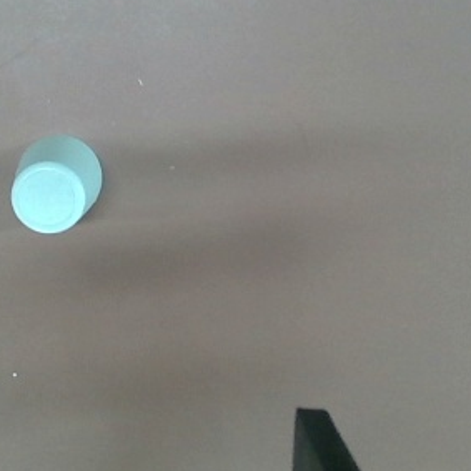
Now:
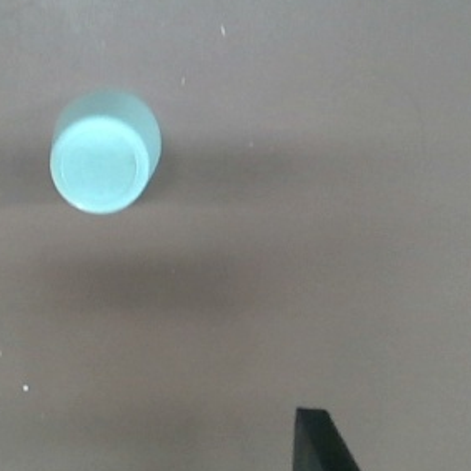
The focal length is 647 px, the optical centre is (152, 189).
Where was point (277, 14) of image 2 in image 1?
[181, 66]
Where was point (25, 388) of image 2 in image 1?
[15, 375]
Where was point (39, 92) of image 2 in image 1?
[3, 142]
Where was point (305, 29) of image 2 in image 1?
[204, 75]
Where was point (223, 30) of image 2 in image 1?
[141, 82]
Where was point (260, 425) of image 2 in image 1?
[205, 389]
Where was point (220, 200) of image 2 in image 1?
[153, 213]
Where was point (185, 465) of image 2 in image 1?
[149, 427]
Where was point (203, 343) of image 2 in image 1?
[152, 327]
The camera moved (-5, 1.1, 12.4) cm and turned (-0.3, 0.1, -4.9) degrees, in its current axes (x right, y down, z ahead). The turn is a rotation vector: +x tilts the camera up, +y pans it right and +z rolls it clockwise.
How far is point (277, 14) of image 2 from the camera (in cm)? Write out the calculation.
Same point in image 1: (181, 66)
Lens distortion: small
Without the rotation = (181, 66) rotated by (0.3, -0.1, 4.9) degrees = (190, 65)
Disparity in x = 190 − 277 = -87 px
Pixels from centre = 190 − 152 = 38 px
Depth = (focal length × move right − pixels from centre × move ahead) / disparity = (647 × (-5) − 38 × 12.4) / (-87) = (-3235 − 471.2) / (-87) = -3706.2 / (-87) = 42.6 cm
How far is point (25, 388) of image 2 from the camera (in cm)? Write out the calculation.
Same point in image 1: (15, 375)
Lens distortion: small
Without the rotation = (15, 375) rotated by (0.3, -0.1, 4.9) degrees = (-1, 359)
Disparity in y = 359 − 388 = -29 px
Pixels from centre = 359 − 189 = 170 px
Depth = (focal length × move down − pixels from centre × move ahead) / disparity = (647 × 1.1 − 170 × 12.4) / (-29) = (711.7 − 2108) / (-29) = -1396.3 / (-29) = 48.1 cm
